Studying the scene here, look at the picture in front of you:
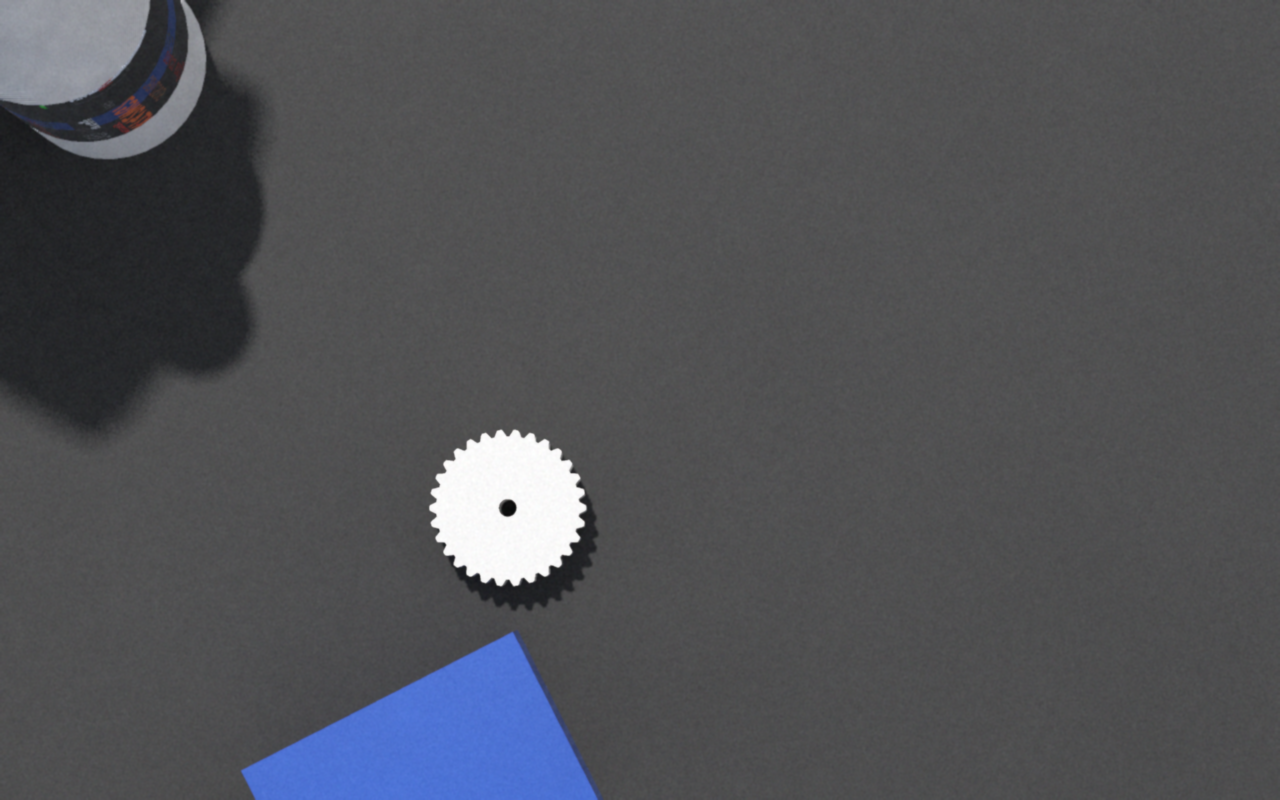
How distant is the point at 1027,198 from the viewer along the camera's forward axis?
3.261 ft

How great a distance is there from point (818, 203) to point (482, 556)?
0.149 meters

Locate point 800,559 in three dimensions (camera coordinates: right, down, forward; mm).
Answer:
(49, 48, 988)

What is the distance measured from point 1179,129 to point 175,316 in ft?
1.022

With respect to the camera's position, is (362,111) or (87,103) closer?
(87,103)

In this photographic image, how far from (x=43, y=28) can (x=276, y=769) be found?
0.779 ft

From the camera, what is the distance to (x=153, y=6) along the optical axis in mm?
887

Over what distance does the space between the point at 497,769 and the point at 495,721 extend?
14mm

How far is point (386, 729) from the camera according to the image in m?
0.946

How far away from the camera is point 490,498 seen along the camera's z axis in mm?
969

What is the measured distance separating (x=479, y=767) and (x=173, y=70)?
0.220m

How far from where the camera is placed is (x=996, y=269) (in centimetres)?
99.3

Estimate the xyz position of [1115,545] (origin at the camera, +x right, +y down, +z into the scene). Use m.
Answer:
(0.144, 0.044, 0.988)

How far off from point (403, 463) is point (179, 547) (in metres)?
0.072

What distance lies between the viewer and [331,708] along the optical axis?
3.233 ft

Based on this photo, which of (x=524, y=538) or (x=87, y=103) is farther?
(x=524, y=538)

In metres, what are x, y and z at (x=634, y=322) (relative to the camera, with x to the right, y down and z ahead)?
(-0.002, -0.024, 0.992)

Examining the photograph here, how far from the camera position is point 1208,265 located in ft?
3.258

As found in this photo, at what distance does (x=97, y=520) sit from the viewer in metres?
0.988

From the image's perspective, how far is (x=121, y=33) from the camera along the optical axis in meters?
0.856
